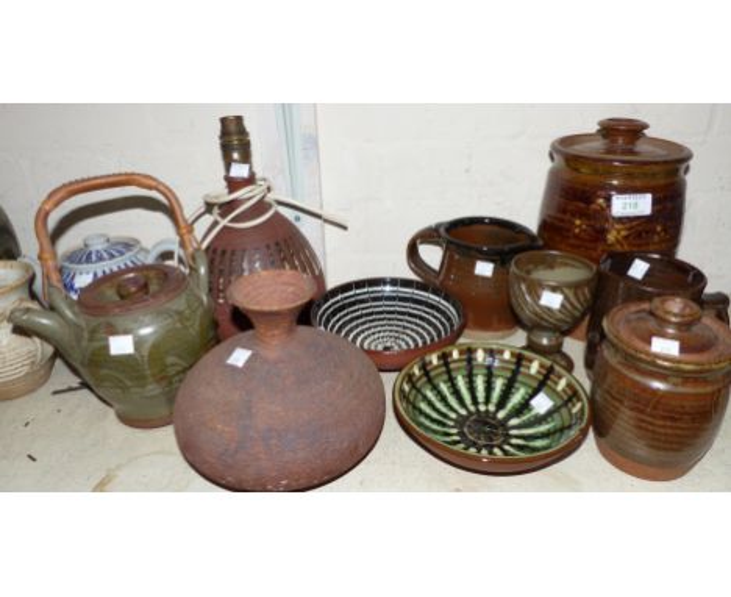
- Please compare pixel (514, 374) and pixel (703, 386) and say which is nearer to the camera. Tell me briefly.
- Depth-wise, of pixel (514, 374) and pixel (703, 386), the nearer is pixel (703, 386).
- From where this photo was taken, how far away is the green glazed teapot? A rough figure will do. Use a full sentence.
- In camera coordinates, the green glazed teapot has a depth of 749 millimeters.
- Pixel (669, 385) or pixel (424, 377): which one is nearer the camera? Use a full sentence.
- When pixel (669, 385) and pixel (424, 377) are compared by distance to the camera, the closer is pixel (669, 385).
